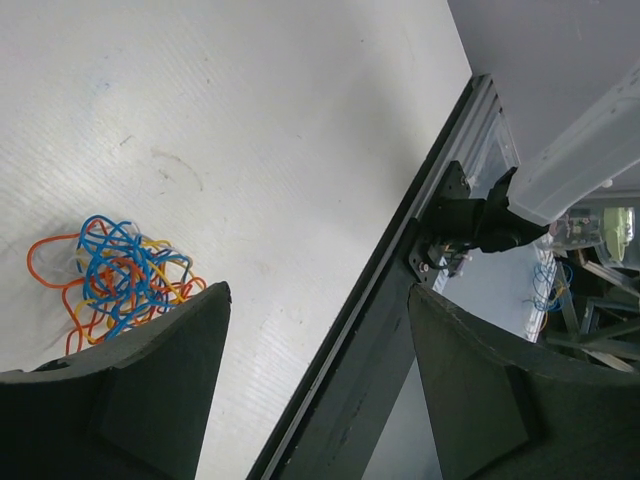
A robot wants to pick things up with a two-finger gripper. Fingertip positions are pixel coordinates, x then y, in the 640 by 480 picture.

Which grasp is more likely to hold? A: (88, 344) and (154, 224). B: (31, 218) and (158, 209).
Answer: A

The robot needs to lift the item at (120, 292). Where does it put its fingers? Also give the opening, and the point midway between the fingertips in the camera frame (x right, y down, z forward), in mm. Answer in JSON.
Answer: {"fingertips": [[70, 234], [173, 300]], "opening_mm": 75, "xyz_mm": [-122, 15, 243]}

